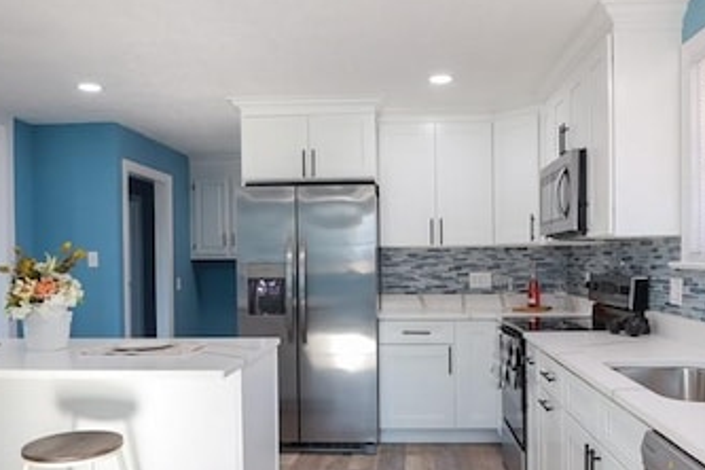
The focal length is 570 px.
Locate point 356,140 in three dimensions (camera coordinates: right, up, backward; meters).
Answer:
(0.04, 0.62, -3.93)

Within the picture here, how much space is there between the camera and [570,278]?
4118 mm

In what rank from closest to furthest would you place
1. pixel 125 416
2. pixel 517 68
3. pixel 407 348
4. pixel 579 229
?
pixel 125 416 < pixel 579 229 < pixel 517 68 < pixel 407 348

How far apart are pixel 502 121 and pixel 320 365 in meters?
2.14

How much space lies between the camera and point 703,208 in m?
2.34

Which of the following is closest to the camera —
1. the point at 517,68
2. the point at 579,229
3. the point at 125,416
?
the point at 125,416

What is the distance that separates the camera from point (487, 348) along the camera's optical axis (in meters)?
3.78

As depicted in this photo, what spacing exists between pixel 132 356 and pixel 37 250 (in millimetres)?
2748

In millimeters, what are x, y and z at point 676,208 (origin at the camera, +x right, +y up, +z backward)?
(1418, 110, -2452)

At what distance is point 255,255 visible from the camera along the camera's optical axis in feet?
12.8

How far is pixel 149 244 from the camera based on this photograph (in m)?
5.76

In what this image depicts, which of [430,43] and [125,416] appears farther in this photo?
[430,43]

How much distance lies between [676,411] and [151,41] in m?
2.70

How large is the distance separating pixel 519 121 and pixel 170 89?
235 cm

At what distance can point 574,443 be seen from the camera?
198 cm

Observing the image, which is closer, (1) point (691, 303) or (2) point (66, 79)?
(1) point (691, 303)

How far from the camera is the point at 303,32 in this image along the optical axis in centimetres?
276

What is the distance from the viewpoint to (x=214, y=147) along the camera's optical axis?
18.1 feet

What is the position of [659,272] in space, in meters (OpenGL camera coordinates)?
(1.48, -0.18, -2.69)

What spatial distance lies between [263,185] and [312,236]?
488mm

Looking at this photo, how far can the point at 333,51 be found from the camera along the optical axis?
3.01 m

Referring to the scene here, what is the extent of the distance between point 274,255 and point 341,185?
2.15 ft

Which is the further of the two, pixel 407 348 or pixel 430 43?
pixel 407 348
